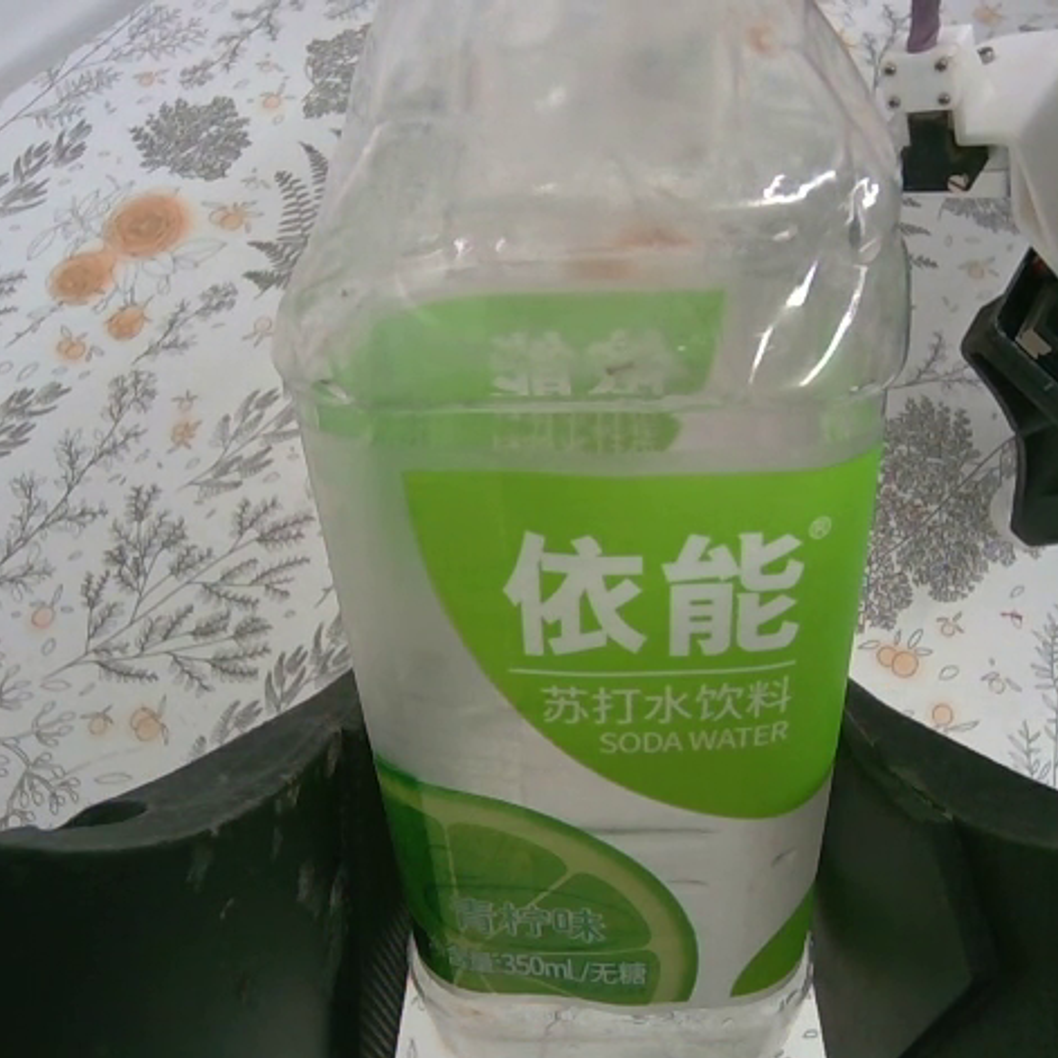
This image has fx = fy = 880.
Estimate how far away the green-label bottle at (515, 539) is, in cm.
8.0
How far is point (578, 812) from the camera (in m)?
0.087
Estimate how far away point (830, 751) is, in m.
0.092
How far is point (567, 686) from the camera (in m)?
0.079
